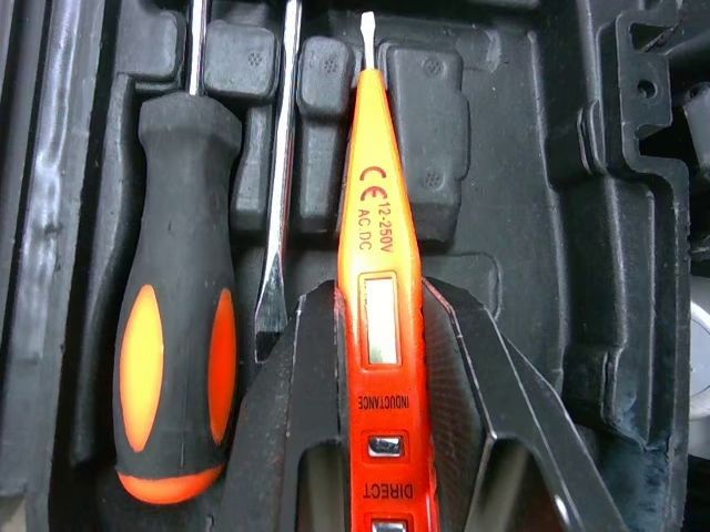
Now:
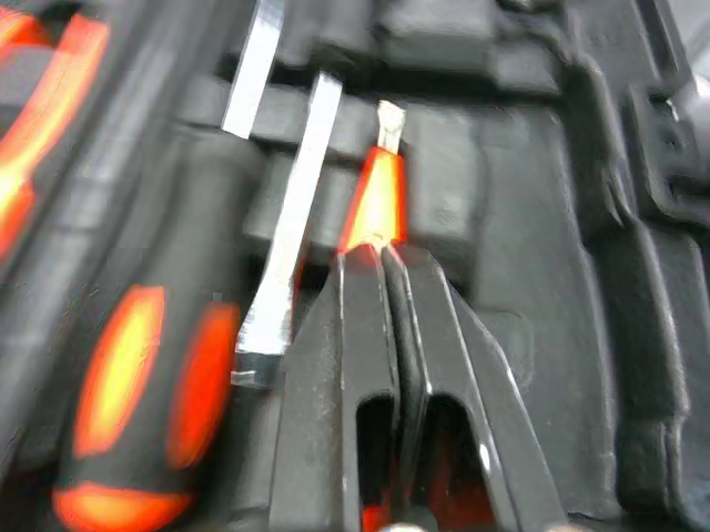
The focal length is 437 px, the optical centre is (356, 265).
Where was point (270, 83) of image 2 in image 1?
[212, 13]
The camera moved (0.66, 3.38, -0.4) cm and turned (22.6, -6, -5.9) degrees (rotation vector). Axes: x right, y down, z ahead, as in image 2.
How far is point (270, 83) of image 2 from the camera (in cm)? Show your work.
Match in image 1: (212, 13)
Lens distortion: small
Without the rotation = (212, 13) rotated by (-22.6, 6, 5.9) degrees = (291, 203)
Parallax in y = 203 - 83 = 120 px
Pixels from centre = 203 - 265 = -62 px
Depth = (focal length * move down - pixels from centre * move ahead) / parallax = (437 * 3.38 - (-62) * (-0.4)) / 120 = (1477.06 - 24.8) / 120 = 1452.26 / 120 = 12.1 cm
